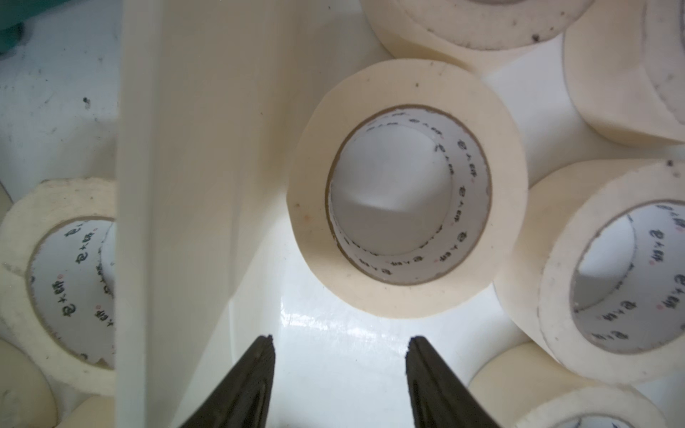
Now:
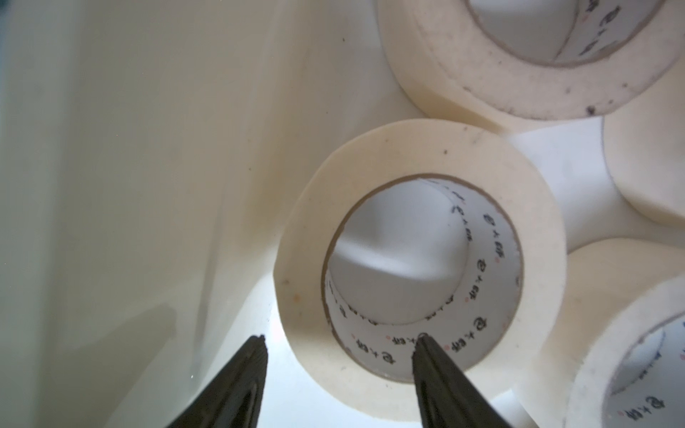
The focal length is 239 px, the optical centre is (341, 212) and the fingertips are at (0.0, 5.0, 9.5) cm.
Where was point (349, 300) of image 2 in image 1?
[351, 236]
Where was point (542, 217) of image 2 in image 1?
[503, 133]
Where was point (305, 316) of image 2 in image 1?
[315, 233]
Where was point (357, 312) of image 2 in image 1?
[359, 246]
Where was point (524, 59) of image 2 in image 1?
[476, 1]
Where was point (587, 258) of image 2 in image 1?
[553, 179]
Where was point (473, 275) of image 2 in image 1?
[457, 202]
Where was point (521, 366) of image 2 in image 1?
[496, 264]
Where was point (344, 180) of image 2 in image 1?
[337, 116]
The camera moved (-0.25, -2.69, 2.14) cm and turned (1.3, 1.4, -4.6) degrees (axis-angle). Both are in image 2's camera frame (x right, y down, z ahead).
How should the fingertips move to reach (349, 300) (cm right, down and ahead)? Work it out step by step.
Same point in image 1: (351, 236)
Lens distortion: small
Corrected for the turn = (351, 236) rotated by (-1.3, -1.4, 4.6) degrees = (343, 242)
Parallax in y = 242 - 300 = -58 px
Pixels from centre = 242 - 212 = 30 px
Depth = (focal length × move down - pixels from centre × move ahead) / parallax = (239 × (-2.69) - 30 × 2.14) / (-58) = (-642.91 - 64.2) / (-58) = -707.11 / (-58) = 12.2 cm
Right of the camera ≈ 0.4 cm
Down from the camera ≈ 4.2 cm
Offset = (right, down, depth) - fingertips = (0.4, 4.2, 12.2) - (0.0, 5.0, 9.5) = (0.4, -0.8, 2.7) cm
Between the fingers? no
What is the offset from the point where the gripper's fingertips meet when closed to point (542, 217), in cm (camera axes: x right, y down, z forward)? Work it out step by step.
Same point in image 1: (503, 133)
Lens distortion: small, but non-square pixels can throw off triangulation
Estimated depth ≈ 9.0 cm
Right of the camera = (x - centre x) × depth / focal length = (542 - 341) × 9.0 / 239 = 7.6 cm
Down from the camera = (y - centre y) × depth / focal length = (217 - 212) × 9.0 / 239 = 0.2 cm
Offset = (right, down, depth) - fingertips = (7.6, 0.2, 9.0) - (0.0, 5.0, 9.5) = (7.6, -4.8, -0.5) cm
Between the fingers? no
